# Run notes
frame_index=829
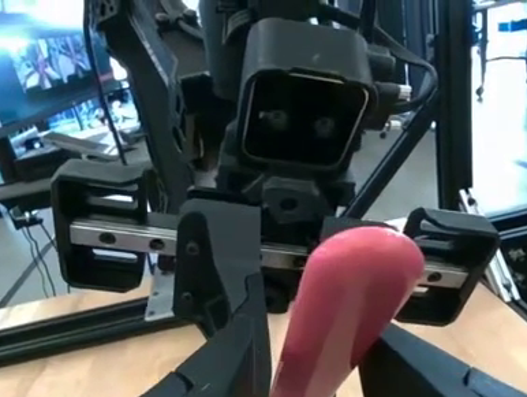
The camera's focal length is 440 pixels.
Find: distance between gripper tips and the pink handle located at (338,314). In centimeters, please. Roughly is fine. 4 cm
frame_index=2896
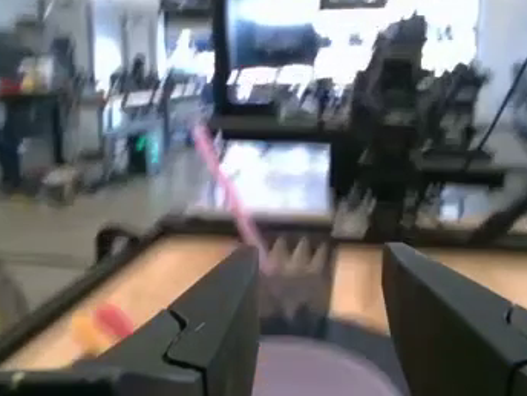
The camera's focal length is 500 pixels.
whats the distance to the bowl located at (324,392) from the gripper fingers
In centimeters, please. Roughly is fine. 25 cm
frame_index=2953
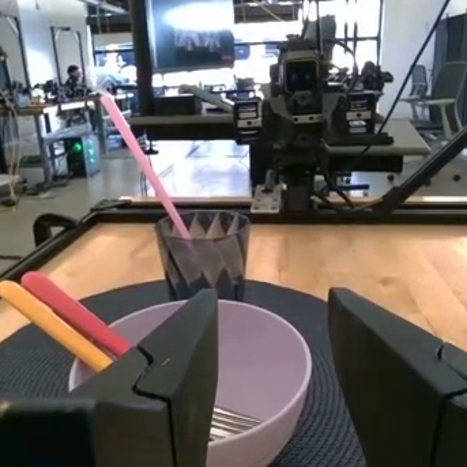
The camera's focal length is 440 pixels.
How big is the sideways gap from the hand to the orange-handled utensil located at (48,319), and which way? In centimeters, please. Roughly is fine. 12 cm left
